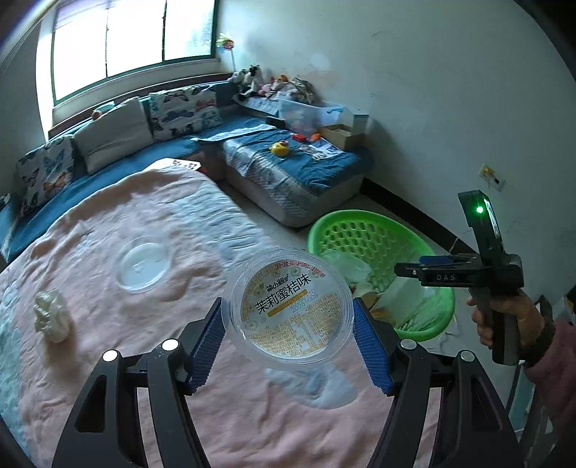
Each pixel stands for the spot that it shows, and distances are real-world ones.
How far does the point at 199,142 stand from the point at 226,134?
21.9 cm

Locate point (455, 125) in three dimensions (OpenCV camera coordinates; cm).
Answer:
(98.7, -69.9, 87.1)

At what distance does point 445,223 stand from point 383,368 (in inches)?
61.72

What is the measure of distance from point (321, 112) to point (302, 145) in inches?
10.92

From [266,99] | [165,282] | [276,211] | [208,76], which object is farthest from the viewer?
[208,76]

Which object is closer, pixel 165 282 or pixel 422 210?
pixel 165 282

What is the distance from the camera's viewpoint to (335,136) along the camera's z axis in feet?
4.272

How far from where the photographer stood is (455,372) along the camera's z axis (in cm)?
5.1

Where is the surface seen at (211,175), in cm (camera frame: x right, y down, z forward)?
(-52.1, -48.0, 142.1)

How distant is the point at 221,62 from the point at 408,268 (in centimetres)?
292.2

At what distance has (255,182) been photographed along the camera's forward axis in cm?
120.4

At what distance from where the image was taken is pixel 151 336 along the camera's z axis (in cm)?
18.5

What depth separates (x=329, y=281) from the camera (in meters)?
0.116

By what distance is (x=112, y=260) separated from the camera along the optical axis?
242 millimetres

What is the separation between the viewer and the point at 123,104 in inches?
42.52

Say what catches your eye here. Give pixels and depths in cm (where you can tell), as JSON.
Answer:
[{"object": "crumpled tissue", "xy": [52, 317]}, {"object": "round clear plastic tub", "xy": [288, 284]}, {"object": "clear lid", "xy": [144, 266]}, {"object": "basket", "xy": [360, 230], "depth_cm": 42.4}, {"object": "pink quilt", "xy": [108, 216], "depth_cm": 30.1}]

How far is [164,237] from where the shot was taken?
28.3cm

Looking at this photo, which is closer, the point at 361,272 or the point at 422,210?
the point at 361,272
